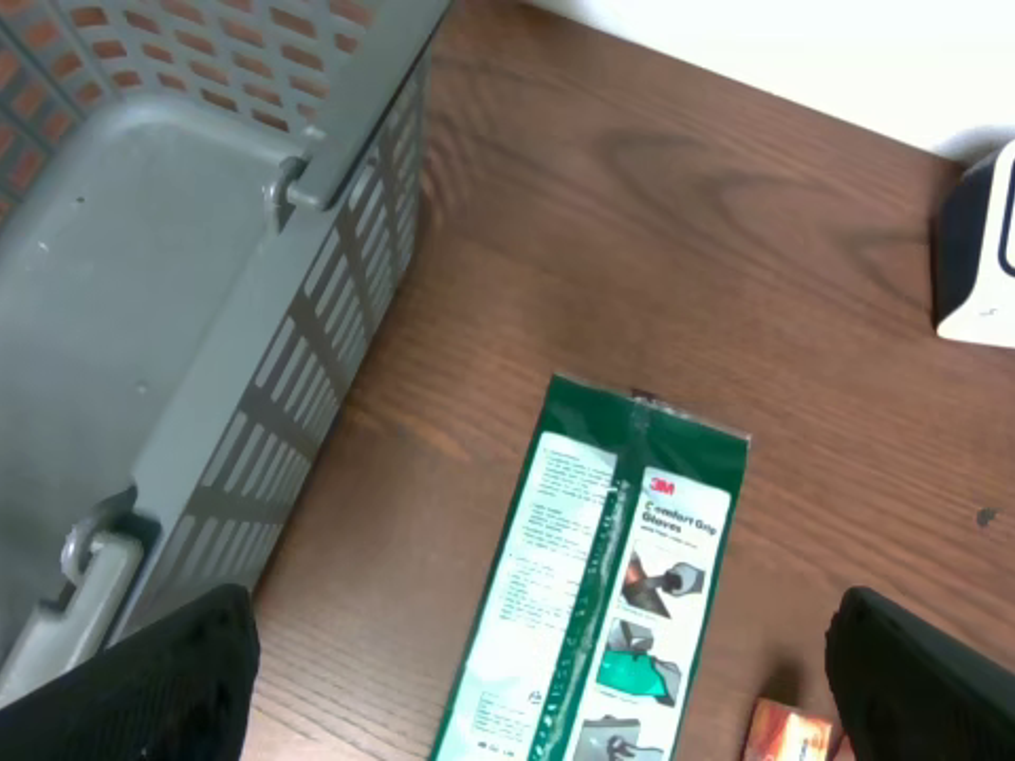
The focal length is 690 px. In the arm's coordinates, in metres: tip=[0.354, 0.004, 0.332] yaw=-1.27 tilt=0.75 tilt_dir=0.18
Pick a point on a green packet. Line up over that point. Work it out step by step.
Green packet: pixel (578, 669)
Spot straight below the gripper: (469, 590)
Offset right in the image ≈ 0.065 m
Offset up in the image ≈ -0.044 m
Image right, in the arm's axes = (cos(yaw), sin(yaw)) = (cos(-1.27), sin(-1.27)) = (0.296, -0.955)
Image up, in the arm's axes = (-sin(yaw), cos(yaw)) = (0.955, 0.296)
Move = offset right * image right + offset up * image up = 0.065 * (0.296, -0.955) + (-0.044) * (0.955, 0.296) = (-0.023, -0.075) m
Target = tip + move = (0.354, 0.004) + (-0.023, -0.075) = (0.331, -0.071) m
Length of the move = sqrt((-0.023)^2 + (-0.075)^2) = 0.078 m
Lined up before the move (within 0.02 m)? 0.078 >= 0.02, so no
